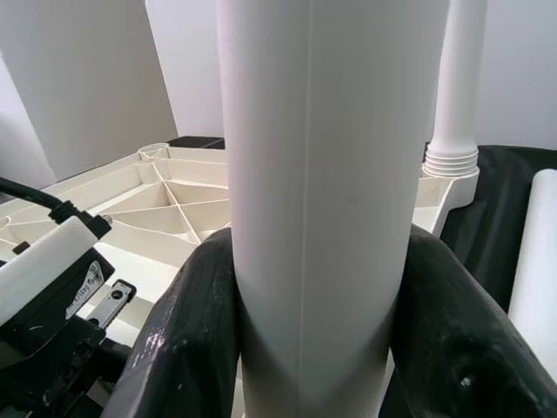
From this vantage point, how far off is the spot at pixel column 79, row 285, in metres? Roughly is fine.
0.13 metres or so.
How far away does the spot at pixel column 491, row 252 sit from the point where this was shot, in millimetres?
About 297 millimetres.
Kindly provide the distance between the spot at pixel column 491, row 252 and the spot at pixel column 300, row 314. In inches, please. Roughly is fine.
It's about 12 inches.
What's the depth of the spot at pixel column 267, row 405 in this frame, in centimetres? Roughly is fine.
Estimated at 7 centimetres.
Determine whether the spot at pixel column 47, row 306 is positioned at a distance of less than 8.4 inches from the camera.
yep
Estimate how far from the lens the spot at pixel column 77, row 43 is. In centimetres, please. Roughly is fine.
Somewhere near 85 centimetres.
